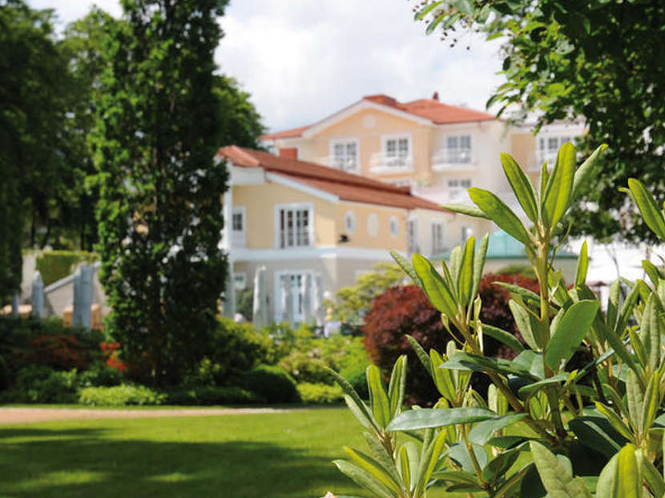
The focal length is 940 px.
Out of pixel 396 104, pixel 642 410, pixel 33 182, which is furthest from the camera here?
pixel 396 104

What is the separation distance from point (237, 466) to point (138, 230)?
9.59 meters

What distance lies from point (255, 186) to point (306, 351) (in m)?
16.0

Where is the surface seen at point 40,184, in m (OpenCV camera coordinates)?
(-7.27, -1.61, 23.50)

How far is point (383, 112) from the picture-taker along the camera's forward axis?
46.3 m

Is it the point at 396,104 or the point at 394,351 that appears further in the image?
the point at 396,104

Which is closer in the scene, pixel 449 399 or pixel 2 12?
pixel 449 399

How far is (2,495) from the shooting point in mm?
8244

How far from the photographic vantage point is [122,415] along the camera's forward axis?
564 inches

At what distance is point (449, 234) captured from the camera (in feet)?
140

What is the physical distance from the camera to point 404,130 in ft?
151

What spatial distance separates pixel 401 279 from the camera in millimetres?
21789

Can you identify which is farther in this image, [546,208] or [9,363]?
[9,363]

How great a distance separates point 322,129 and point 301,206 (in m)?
14.3

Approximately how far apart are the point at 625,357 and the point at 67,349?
19494 mm

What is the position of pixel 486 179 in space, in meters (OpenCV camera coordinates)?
(7.12, -3.20, 43.43)

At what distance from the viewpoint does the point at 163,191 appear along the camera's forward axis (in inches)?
703

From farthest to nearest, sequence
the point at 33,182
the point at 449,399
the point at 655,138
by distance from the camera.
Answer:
the point at 33,182 > the point at 655,138 > the point at 449,399

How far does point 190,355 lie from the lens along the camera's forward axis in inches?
698

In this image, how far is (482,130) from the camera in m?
44.9

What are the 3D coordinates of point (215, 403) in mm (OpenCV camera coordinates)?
(-2056, 2718, 16546)

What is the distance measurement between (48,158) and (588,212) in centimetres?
1345

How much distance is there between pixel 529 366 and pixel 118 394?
53.4 ft
